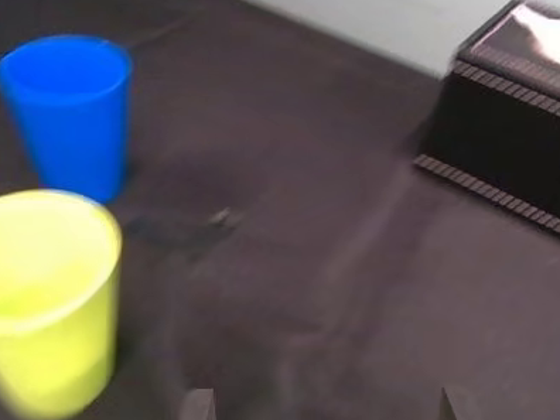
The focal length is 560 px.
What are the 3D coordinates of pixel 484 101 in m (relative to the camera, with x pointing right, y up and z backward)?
(0.128, 0.068, -0.346)

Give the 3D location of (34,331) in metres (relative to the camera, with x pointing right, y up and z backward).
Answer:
(-0.078, -0.039, -0.177)

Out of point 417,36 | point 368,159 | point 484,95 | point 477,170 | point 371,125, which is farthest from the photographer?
point 417,36

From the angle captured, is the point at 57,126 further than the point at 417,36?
No

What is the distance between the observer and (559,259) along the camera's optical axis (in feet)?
1.160

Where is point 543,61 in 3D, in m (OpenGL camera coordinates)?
(0.162, 0.091, -0.339)

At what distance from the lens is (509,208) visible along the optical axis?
374mm

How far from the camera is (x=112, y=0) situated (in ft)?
1.779

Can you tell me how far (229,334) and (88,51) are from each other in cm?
17.8

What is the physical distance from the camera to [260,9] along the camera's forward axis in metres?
0.566

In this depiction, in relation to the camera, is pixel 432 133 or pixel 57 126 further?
pixel 432 133

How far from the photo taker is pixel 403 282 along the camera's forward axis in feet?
1.059

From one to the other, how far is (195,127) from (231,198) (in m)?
0.078

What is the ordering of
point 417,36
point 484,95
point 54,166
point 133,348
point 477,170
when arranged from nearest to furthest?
point 133,348, point 54,166, point 484,95, point 477,170, point 417,36

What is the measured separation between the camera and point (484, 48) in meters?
0.342

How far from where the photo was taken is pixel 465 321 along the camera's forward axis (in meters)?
0.307

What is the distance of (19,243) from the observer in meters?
0.223

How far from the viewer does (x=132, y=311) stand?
0.285 m

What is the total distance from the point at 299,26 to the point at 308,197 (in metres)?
0.252

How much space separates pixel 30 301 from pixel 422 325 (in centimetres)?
19.6

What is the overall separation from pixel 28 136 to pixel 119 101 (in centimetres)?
5.1

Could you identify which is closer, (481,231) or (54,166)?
(54,166)

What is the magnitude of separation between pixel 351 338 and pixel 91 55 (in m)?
0.214
